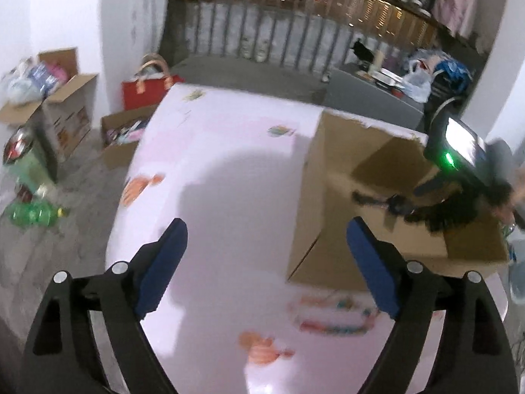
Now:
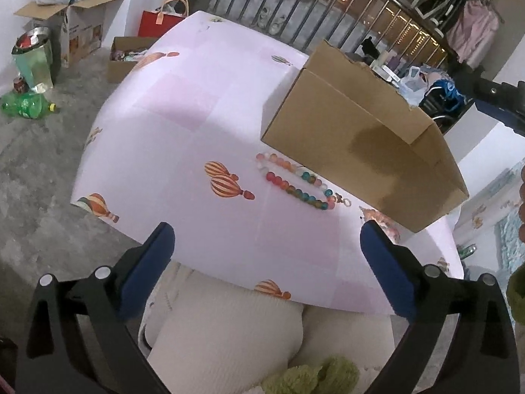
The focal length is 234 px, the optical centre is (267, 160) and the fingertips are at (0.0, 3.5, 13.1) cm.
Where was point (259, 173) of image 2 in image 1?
[294, 324]
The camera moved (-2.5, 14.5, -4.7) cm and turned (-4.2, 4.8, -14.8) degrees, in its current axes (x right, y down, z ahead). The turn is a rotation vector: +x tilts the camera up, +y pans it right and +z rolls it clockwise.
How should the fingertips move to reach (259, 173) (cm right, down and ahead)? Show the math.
Same point in image 1: (294, 324)
Lens distortion: too large to triangulate
Depth by eye ≈ 26.2 cm
Right of the camera = (x - centre x) × depth / focal length = (259 - 267) × 26.2 / 234 = -0.9 cm
Down from the camera = (y - centre y) × depth / focal length = (173 - 160) × 26.2 / 234 = 1.5 cm
From the fingertips = (right, down, depth) - fingertips = (-0.9, 1.5, 26.2) - (0.0, 3.5, 13.1) = (-0.9, -2.0, 13.1) cm
Is that point where the fingertips would close? no
